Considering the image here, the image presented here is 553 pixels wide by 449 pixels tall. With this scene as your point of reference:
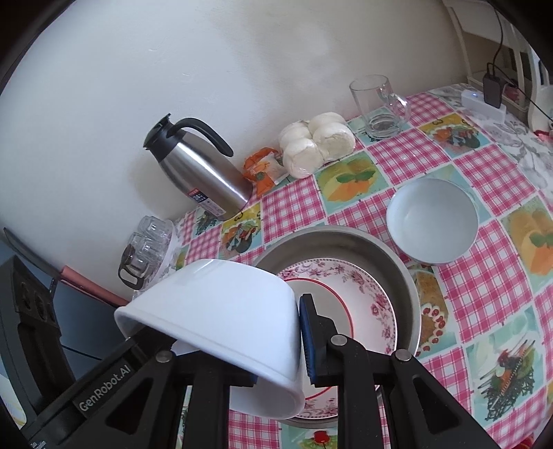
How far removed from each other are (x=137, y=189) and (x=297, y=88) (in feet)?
1.944

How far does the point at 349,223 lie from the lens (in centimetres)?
31.4

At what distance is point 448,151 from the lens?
0.255 meters

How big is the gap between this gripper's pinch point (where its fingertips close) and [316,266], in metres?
0.126

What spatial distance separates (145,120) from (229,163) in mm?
293

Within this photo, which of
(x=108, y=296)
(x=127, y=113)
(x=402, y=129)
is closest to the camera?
(x=402, y=129)

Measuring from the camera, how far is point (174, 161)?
0.373 metres

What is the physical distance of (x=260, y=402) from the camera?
0.116 m

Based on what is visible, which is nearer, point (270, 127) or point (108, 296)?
point (270, 127)

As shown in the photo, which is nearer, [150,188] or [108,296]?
[150,188]

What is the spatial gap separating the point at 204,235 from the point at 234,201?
0.132m

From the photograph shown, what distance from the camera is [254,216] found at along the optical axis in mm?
452

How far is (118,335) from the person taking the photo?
0.998 meters

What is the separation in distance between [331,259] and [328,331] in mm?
154

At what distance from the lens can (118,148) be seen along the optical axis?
18.12 inches

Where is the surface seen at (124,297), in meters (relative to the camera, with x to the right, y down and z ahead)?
(-1.236, 0.429, 1.315)

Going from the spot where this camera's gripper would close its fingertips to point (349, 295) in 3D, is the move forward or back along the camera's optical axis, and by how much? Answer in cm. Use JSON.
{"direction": "forward", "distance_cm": 9.7}

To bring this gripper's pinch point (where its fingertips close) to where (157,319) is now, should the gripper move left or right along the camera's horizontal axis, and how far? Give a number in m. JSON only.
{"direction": "left", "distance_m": 0.047}

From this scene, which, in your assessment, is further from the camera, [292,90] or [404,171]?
[292,90]

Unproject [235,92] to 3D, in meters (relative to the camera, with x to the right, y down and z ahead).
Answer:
(-0.108, -0.361, 0.406)

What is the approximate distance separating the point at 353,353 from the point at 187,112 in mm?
582

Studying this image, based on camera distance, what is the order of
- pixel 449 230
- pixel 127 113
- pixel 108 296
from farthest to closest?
pixel 108 296
pixel 127 113
pixel 449 230

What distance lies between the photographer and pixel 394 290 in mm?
191

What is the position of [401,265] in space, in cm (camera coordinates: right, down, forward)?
(11.9, 2.1, 18.6)

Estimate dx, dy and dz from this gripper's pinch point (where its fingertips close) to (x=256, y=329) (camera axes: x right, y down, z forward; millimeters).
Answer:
(-10, -2, -50)

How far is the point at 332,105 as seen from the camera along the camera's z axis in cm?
44.4

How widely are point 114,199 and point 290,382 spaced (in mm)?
854
